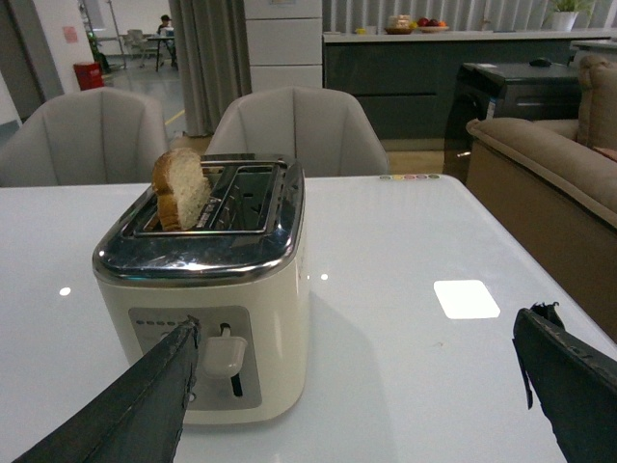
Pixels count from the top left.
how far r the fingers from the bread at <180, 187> 27.3 centimetres
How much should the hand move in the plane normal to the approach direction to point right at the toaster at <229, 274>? left: 6.2 centimetres and down: 8.0 centimetres
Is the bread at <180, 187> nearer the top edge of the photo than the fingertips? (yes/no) yes
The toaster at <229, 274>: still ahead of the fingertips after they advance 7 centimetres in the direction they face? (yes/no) yes
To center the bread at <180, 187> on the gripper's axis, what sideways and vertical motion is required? left: 12.2 centimetres and down: 6.2 centimetres
